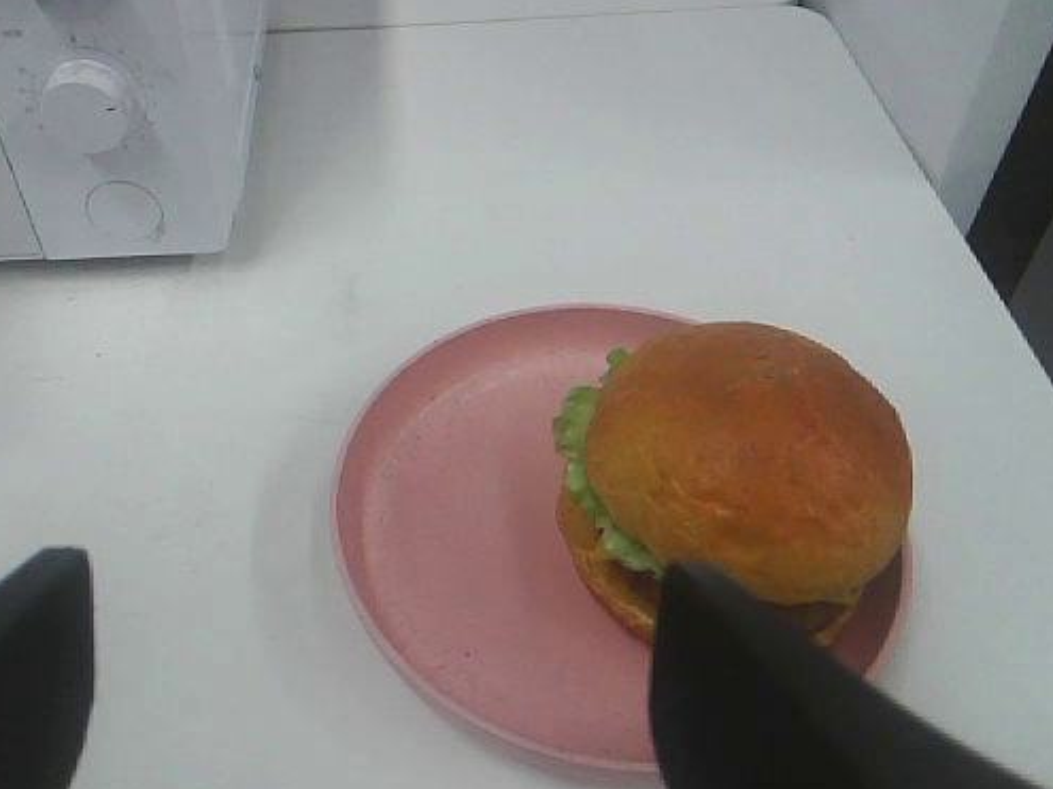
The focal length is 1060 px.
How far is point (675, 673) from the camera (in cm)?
11.5
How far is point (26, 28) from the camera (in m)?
0.430
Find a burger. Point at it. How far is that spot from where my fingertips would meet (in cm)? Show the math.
Where the fingertips would meet: at (385, 629), depth ~ 12.0 cm
Burger: at (730, 445), depth ~ 32.7 cm
Ahead = object depth - fingertip depth = 32.7 - 12.0 = 20.7 cm
Right of the fingertips ~ 10.6 cm
Down from the fingertips ~ -0.3 cm
Straight-line distance = sqrt(ahead**2 + right**2 + down**2) = sqrt(20.7**2 + 10.6**2 + (-0.3)**2) = 23.3 cm
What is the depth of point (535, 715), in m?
0.363
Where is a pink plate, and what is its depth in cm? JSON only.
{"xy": [471, 594], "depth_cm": 39.6}
